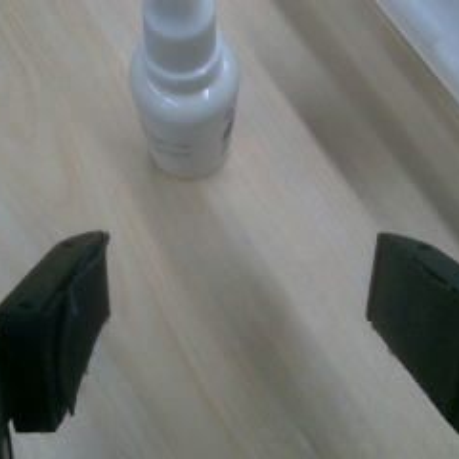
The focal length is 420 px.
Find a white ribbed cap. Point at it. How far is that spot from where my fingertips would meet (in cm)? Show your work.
Where the fingertips would meet: at (232, 261), depth: about 11.2 cm
White ribbed cap: at (194, 48), depth: about 9.6 cm
Forward = object depth - fingertip depth = 9.6 - 11.2 = -1.6 cm
Right of the fingertips: about -1.0 cm
Down from the fingertips: about -5.0 cm
Total distance = sqrt(forward^2 + right^2 + down^2) = sqrt((-1.6)^2 + (-1.0)^2 + (-5.0)^2) = 5.3 cm
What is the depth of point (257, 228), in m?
0.15
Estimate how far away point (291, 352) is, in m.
0.15
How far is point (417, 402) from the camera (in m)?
0.14
